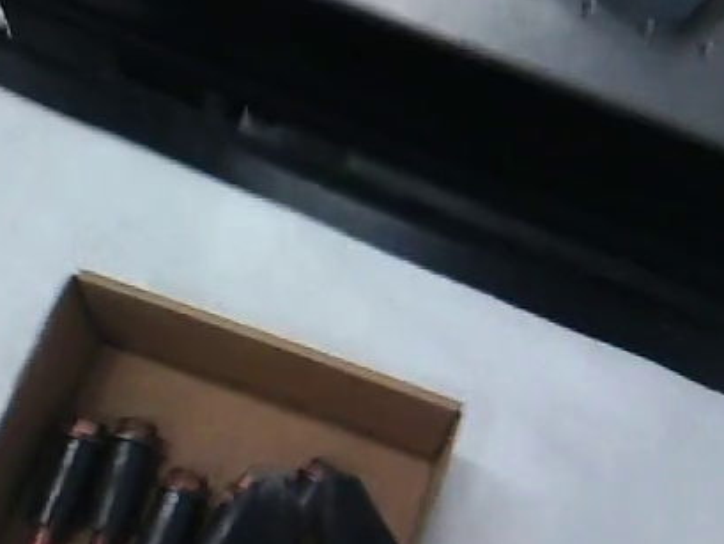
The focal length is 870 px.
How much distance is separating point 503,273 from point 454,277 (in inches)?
0.87

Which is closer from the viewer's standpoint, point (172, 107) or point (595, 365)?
point (595, 365)

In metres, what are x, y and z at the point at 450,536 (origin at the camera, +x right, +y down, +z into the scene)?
(0.033, 0.100, 0.330)

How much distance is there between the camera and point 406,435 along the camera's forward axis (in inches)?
12.93

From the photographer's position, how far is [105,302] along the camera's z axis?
1.040ft

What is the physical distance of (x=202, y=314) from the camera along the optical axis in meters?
0.303

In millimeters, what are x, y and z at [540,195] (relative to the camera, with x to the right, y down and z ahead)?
(84, -36, 415)

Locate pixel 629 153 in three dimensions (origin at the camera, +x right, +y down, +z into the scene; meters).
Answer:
(0.114, -0.051, 0.381)

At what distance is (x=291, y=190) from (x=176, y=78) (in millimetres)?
92

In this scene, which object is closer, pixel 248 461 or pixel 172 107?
pixel 248 461

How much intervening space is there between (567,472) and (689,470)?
48 millimetres

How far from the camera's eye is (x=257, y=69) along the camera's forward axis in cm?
43.8

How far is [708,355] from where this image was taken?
377 mm

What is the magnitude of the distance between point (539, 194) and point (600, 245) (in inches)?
1.48

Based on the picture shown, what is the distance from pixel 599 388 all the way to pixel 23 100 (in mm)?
290

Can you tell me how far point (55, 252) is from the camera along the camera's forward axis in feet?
1.204

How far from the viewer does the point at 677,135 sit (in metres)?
0.361

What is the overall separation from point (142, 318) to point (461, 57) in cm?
17.3

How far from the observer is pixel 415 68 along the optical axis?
0.392m

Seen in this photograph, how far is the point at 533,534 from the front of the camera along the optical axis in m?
0.332

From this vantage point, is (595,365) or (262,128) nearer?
(595,365)
